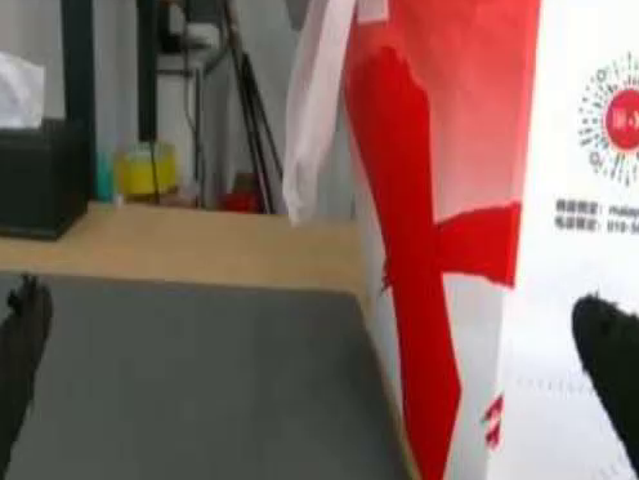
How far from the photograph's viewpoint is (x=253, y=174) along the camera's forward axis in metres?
3.036

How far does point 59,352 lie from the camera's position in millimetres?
511

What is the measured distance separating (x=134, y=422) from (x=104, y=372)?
0.065 meters

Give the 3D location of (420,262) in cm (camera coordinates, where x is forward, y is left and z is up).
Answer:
(34.7, -5.4, -0.9)

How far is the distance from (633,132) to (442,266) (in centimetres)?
9.7

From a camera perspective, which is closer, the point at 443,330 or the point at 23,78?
the point at 443,330

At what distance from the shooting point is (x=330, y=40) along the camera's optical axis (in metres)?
0.351

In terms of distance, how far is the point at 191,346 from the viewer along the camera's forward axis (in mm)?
542

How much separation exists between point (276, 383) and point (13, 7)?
2.198 ft

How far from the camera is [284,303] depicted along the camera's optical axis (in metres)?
0.629

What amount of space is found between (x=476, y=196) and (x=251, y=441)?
21.2 cm

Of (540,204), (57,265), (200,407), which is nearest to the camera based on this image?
(540,204)

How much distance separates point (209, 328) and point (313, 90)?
26.5cm

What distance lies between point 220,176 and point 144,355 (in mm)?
2434

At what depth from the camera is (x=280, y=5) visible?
293.4cm

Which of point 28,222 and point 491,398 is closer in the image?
point 491,398

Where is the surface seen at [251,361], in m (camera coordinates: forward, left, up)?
(0.531, 0.059, -0.078)

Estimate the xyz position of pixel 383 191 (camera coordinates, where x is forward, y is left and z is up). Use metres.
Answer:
(0.371, -0.036, 0.021)

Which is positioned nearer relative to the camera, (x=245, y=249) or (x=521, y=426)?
(x=521, y=426)

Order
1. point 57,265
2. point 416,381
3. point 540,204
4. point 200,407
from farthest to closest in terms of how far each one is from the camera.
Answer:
point 57,265, point 200,407, point 416,381, point 540,204

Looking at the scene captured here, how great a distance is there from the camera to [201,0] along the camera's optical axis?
2.625 meters

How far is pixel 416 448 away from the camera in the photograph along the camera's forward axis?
1.224 ft

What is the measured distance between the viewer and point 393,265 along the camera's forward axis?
37.0 centimetres
